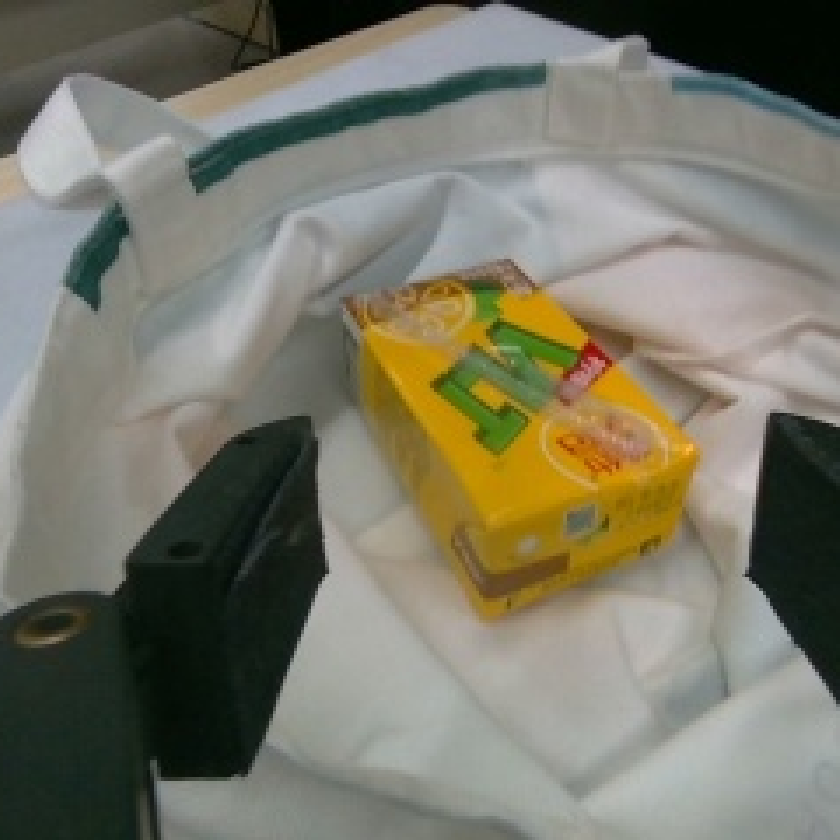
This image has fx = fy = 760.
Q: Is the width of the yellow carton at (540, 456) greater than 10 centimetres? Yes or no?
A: No.
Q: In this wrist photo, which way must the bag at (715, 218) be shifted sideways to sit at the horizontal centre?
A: Left.
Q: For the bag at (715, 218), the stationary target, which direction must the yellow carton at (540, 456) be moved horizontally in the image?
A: Right.
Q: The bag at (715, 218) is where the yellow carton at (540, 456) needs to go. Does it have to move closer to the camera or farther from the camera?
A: Farther.
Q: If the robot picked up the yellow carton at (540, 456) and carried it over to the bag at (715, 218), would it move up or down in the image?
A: Up.
